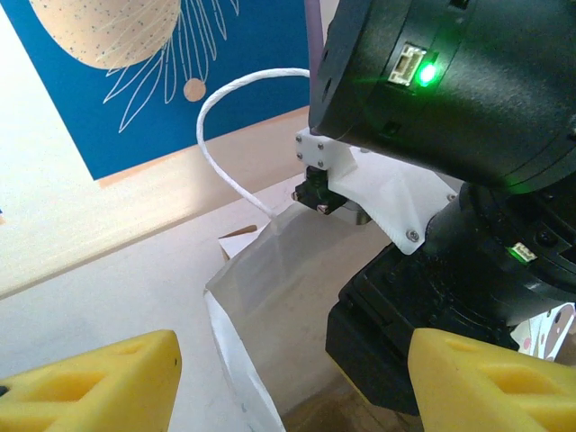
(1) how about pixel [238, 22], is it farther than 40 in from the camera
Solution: No.
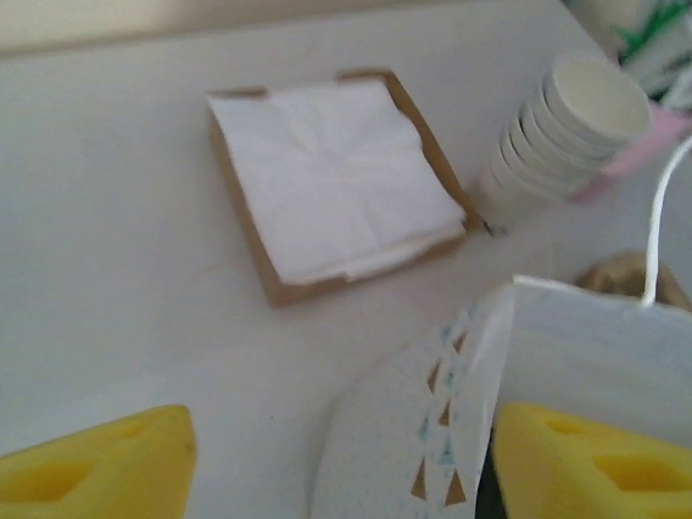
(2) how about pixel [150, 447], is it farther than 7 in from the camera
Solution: No.
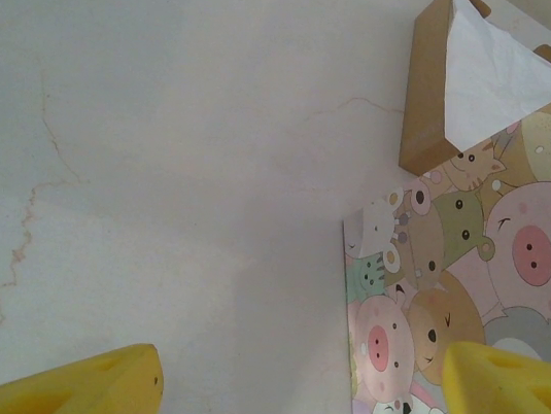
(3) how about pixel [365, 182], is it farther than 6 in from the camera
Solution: Yes.
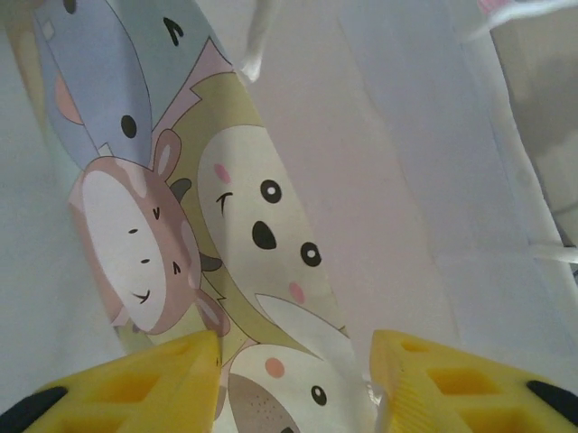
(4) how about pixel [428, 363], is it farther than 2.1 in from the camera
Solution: Yes.
